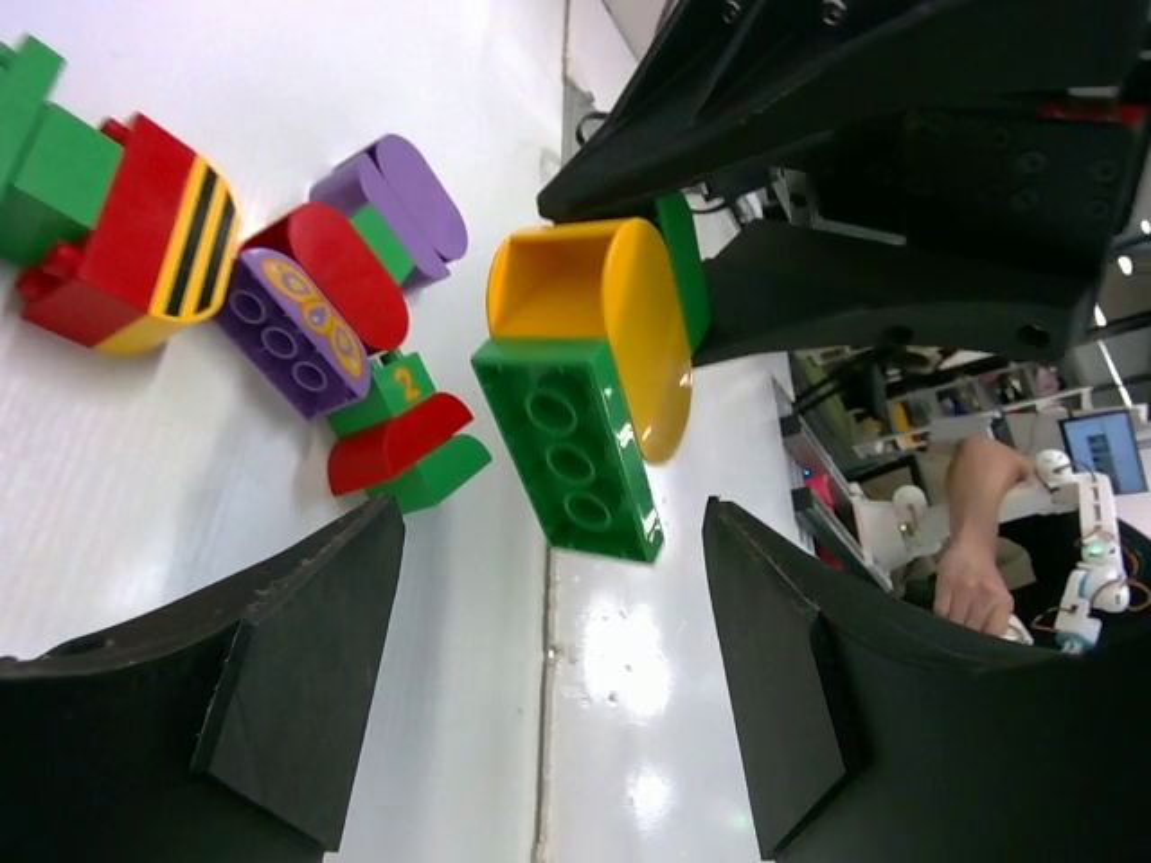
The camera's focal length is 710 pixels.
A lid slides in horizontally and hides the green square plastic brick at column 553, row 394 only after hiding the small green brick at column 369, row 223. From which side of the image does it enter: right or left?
Left.
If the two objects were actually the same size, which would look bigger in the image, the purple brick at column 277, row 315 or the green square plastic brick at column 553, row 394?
The green square plastic brick.
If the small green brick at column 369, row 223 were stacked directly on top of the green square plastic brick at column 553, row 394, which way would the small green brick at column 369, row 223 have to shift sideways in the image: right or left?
Right.
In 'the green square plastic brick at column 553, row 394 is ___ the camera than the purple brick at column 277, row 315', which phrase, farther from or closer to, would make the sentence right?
Closer to.
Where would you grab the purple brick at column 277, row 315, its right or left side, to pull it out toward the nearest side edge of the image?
Left.
